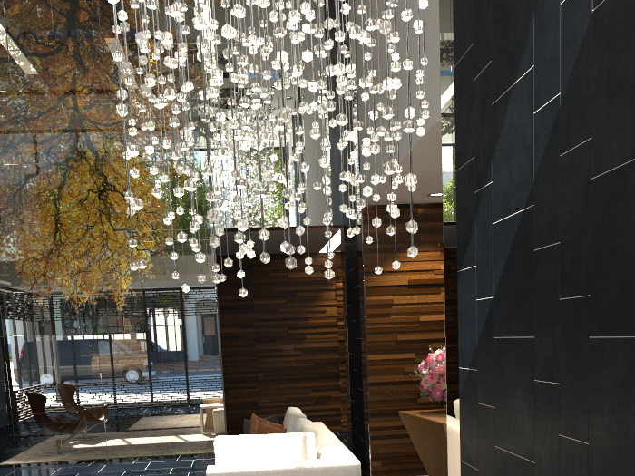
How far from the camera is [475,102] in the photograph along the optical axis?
4.37m

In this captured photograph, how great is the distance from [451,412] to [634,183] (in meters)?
2.46

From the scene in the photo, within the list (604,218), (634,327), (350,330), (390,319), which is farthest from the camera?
(350,330)

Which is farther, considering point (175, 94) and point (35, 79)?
point (35, 79)

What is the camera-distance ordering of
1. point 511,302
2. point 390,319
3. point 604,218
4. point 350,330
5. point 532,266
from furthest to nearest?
1. point 350,330
2. point 390,319
3. point 511,302
4. point 532,266
5. point 604,218

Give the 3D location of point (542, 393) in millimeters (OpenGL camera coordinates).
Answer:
(967, -644, -3297)

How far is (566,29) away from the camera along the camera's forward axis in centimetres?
323

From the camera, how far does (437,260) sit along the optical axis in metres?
8.25

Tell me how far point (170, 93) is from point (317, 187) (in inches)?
28.5

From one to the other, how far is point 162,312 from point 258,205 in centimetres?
166

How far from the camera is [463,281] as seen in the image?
14.9 ft

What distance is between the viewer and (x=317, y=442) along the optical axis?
19.1 ft

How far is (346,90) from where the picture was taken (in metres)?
3.89

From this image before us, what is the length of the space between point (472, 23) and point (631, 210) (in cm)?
209

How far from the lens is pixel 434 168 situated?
6594 millimetres

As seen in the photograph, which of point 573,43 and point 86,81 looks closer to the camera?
point 573,43

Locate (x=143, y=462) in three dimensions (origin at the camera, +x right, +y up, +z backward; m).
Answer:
(-2.08, -2.61, -9.02)

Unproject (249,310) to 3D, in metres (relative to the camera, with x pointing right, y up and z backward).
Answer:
(-1.06, -1.10, -12.27)

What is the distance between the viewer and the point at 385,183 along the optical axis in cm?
715

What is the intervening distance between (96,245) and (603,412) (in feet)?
21.6

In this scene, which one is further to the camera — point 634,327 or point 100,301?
point 100,301

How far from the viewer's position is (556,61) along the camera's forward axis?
3.32 metres

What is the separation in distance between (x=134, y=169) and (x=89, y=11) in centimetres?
607
